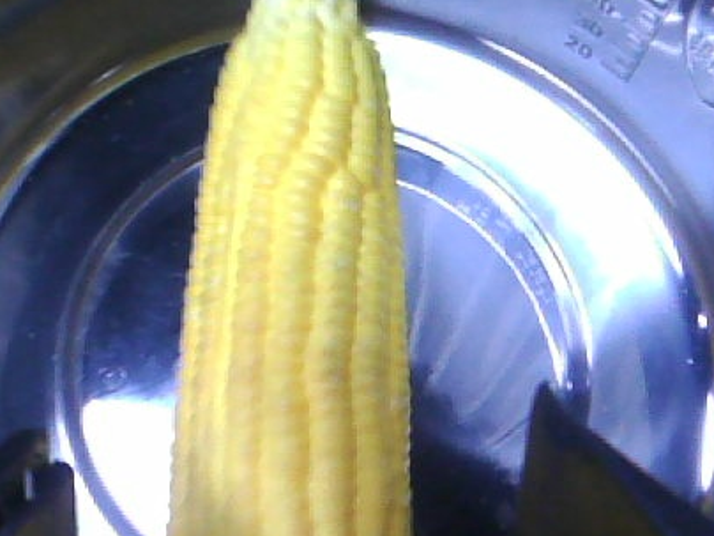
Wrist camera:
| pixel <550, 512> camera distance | 10.8 cm |
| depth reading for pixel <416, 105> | 21.7 cm |
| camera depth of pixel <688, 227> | 20.3 cm |
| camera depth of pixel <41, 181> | 21.0 cm |
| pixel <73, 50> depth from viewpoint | 20.2 cm |
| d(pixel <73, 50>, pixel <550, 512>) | 15.3 cm |
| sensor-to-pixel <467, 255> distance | 21.8 cm |
